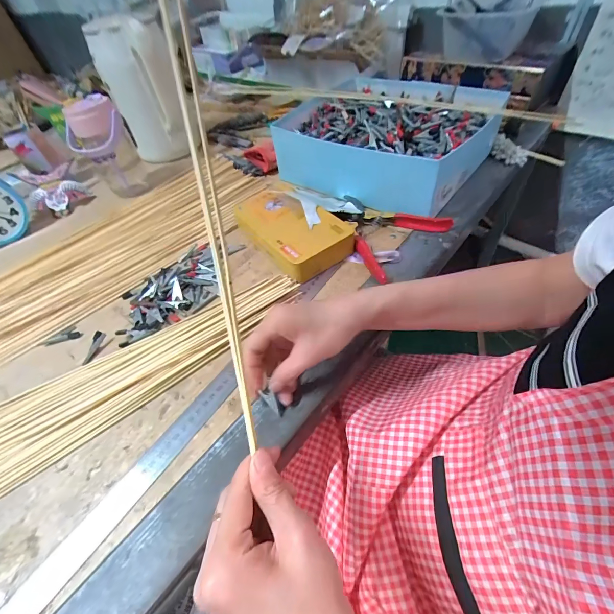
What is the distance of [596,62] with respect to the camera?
0.644 meters

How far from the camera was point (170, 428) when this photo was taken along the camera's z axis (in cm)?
32.0

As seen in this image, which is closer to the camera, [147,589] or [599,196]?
[147,589]

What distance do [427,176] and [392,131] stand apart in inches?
5.69

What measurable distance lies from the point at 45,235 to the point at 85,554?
0.559 m

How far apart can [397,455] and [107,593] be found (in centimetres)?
26.1

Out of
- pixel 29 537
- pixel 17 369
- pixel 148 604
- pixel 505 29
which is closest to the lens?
pixel 148 604

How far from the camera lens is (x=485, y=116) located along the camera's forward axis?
0.508 m

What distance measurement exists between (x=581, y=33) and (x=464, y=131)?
1.372ft

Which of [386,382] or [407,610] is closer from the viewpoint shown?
[407,610]

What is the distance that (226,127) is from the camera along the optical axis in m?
0.767

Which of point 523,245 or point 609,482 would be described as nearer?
point 609,482

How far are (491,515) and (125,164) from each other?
0.742 metres

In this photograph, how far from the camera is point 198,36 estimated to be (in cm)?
104.4

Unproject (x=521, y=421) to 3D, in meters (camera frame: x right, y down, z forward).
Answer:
(0.160, 0.085, 0.231)

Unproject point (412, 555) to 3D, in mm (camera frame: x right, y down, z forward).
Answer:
(100, 233, 292)

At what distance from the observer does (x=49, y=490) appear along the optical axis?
29.3 cm

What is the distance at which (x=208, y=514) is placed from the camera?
26.4 centimetres

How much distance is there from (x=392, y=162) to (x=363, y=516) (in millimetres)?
432

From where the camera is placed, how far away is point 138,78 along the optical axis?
599 mm

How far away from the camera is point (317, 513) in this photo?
0.354 metres

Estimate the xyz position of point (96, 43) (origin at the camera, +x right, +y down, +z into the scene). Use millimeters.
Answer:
(-378, -474, 559)

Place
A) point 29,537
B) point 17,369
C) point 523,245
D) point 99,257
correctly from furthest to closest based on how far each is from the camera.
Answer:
point 523,245 > point 99,257 > point 17,369 > point 29,537
